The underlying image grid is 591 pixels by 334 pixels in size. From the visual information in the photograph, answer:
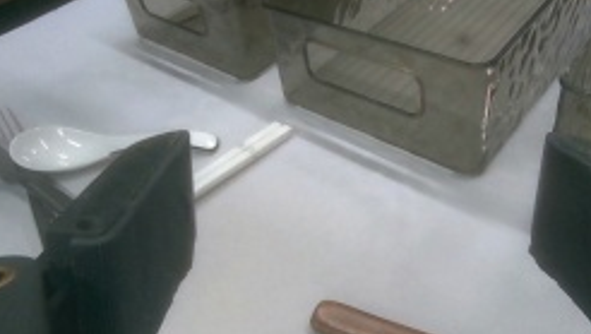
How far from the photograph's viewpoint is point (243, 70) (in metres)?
0.39

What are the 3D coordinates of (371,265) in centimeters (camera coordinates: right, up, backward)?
(3.8, -4.9, -26.3)

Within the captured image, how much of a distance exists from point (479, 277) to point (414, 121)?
9.2 centimetres

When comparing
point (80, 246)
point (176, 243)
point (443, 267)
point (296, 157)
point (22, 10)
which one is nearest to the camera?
point (80, 246)

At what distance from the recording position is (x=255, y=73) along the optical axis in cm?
39.6

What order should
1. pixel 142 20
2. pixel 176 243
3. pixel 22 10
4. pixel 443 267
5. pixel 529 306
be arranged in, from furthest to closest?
pixel 22 10 > pixel 142 20 > pixel 443 267 > pixel 529 306 > pixel 176 243

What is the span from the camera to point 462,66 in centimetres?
24.6

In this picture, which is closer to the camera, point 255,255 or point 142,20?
point 255,255

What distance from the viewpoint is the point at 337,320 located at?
234mm

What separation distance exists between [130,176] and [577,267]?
0.239 ft

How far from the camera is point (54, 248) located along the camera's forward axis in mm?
67

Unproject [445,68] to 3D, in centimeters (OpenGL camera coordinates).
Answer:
(7.4, 4.9, -25.2)

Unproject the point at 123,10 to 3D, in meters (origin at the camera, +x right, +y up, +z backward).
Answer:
(-0.173, 0.158, -0.523)

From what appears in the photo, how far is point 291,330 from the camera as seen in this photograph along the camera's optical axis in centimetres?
24.6

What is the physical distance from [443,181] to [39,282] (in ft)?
0.85

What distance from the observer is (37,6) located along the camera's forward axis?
58.1cm

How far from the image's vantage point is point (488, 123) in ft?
0.88

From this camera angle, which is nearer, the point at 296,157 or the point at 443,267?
the point at 443,267

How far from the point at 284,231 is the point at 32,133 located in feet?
0.65

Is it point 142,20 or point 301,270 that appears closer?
point 301,270

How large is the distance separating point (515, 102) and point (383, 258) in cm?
11.7

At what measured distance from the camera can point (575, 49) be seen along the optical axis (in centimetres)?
35.3

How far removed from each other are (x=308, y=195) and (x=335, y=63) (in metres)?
0.10
